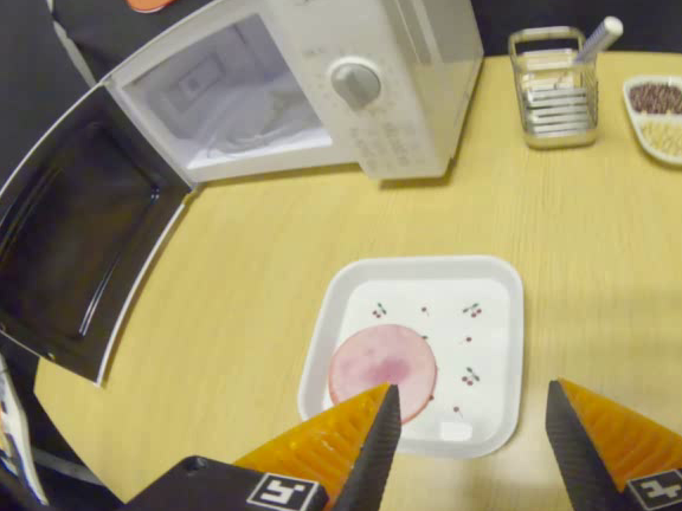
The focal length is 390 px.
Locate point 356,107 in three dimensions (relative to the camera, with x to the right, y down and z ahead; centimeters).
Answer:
(0.6, -13.1, 27.6)

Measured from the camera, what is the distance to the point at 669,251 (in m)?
0.190

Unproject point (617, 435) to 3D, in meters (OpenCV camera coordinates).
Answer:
(0.078, 0.066, 0.080)

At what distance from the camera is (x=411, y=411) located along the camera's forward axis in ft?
0.740

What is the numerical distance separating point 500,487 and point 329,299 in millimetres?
198

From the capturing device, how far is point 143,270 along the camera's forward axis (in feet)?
1.606

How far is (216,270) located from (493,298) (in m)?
0.306

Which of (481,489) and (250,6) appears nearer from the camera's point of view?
(481,489)

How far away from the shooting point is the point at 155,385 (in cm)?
36.5

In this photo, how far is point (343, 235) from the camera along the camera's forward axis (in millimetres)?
355

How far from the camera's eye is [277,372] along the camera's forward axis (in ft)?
0.981

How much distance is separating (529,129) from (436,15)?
0.153 metres

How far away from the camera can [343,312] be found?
0.298 metres

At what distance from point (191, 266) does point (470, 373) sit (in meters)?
0.362

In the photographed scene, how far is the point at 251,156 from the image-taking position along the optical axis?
1.459ft

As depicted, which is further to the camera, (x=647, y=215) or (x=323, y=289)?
(x=323, y=289)

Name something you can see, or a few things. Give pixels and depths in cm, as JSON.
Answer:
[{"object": "dial", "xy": [355, 83], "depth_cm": 24.9}]

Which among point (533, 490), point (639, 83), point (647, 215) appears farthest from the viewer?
point (639, 83)
